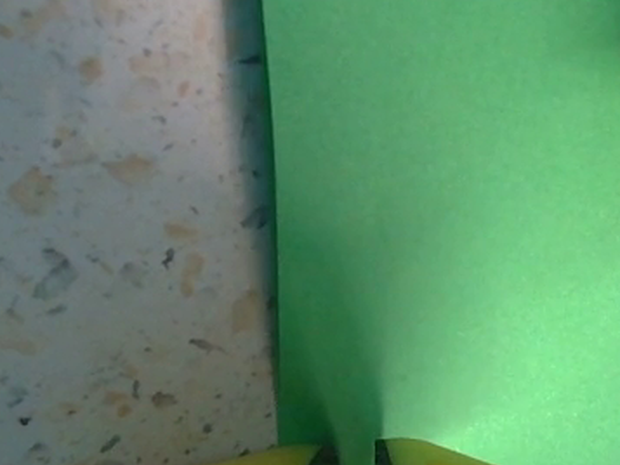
In this image, the depth of the spot at pixel (158,292) is roughly 7.2 cm.
The range from the camera to the spot at pixel (415,323) is 8.8 cm.
A string stretched from the spot at pixel (158,292) to the spot at pixel (438,373) would measure 4.2 cm.
Measured in 3D, the distance from the spot at pixel (530,91) to the spot at pixel (415,323) is 3.3 cm.
The 3D distance between the spot at pixel (39,271) and the spot at pixel (388,398) comes to 4.8 cm.
